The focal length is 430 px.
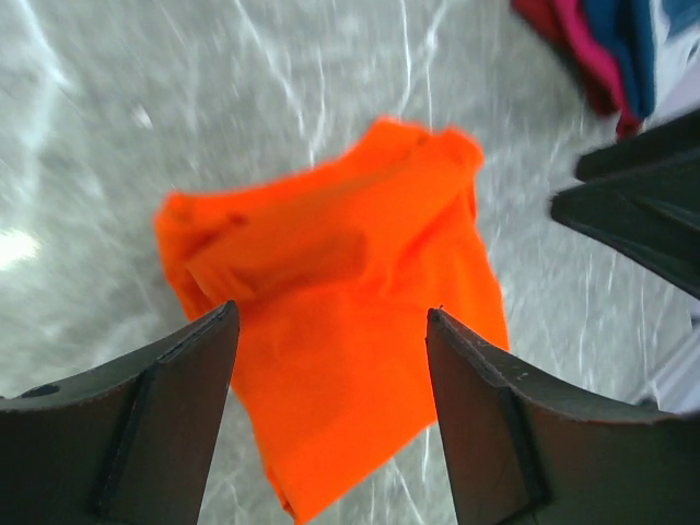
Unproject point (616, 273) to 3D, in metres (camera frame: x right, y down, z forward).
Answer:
(0.311, 0.010, 0.492)

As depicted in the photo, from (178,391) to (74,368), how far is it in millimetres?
157

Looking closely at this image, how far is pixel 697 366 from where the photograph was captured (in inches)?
23.88

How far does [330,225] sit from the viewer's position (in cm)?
22.3

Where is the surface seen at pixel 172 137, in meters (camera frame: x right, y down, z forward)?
(-0.100, -0.072, 0.241)

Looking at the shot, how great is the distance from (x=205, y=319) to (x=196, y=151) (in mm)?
153

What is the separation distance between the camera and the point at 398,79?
1.065ft

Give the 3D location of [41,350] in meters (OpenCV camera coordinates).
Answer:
(-0.152, 0.042, 0.209)

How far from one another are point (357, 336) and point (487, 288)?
11.0cm

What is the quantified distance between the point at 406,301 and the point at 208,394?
0.186 meters

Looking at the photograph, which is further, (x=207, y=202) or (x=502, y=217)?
(x=502, y=217)

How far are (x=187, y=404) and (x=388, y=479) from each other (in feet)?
0.860

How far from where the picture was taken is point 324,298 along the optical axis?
0.259m

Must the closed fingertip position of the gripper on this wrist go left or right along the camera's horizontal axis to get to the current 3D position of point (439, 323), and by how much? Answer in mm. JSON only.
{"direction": "right", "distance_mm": 34}

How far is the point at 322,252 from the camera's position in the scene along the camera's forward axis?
0.225 meters

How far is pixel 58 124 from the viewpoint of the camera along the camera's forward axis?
21.3 centimetres

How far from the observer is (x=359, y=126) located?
12.06 inches

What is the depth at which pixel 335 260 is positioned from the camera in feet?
0.763

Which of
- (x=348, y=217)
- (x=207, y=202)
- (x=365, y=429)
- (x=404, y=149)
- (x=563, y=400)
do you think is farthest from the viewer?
(x=404, y=149)

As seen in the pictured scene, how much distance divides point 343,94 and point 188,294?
0.174 meters

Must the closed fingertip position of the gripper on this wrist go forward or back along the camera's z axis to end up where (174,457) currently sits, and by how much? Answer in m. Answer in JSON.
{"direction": "back", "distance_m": 0.052}

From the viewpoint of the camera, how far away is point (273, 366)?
243mm

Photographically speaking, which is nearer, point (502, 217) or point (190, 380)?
point (190, 380)

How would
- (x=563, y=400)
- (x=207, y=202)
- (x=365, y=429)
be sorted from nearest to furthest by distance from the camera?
(x=563, y=400) → (x=207, y=202) → (x=365, y=429)

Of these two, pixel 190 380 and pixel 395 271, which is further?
pixel 395 271

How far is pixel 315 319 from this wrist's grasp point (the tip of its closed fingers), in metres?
0.111

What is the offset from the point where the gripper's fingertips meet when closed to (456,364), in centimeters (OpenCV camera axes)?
(3.3, 0.8, -4.0)
